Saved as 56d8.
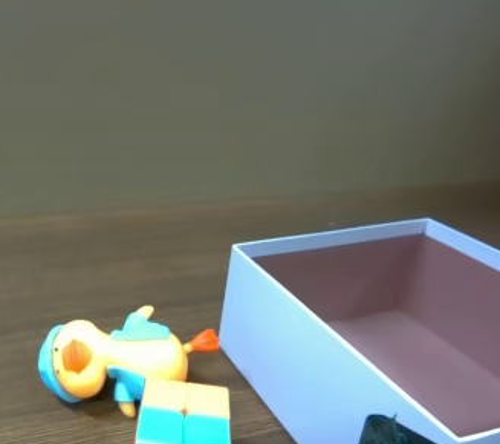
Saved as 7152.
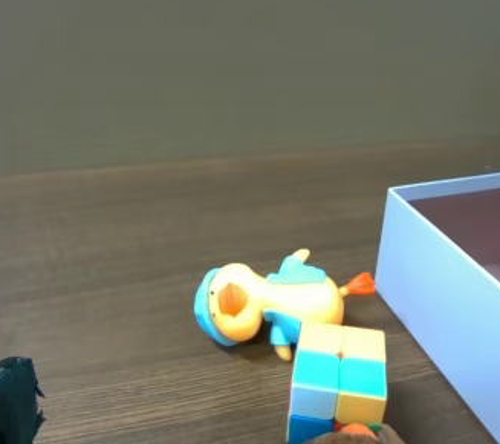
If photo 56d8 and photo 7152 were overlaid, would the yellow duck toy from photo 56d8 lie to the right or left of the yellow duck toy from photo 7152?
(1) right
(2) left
(2)

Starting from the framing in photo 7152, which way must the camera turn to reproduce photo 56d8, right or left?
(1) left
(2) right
(2)

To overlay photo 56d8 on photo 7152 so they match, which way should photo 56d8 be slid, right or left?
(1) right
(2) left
(1)

